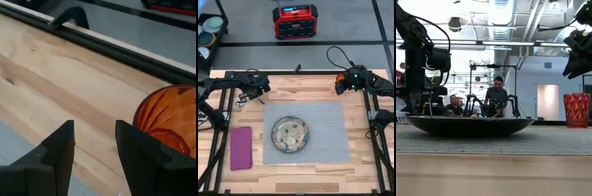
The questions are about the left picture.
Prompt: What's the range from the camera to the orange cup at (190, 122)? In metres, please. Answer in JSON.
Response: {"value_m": 0.221}

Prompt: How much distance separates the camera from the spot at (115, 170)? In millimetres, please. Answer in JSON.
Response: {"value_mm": 252}

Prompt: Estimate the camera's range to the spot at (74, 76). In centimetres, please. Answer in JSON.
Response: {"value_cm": 33.0}

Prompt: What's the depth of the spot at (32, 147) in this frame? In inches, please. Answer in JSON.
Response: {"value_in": 11.0}

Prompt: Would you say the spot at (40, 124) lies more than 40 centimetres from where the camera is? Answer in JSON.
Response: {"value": false}

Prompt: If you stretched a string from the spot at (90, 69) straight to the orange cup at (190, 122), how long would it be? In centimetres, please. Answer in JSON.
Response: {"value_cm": 18.6}

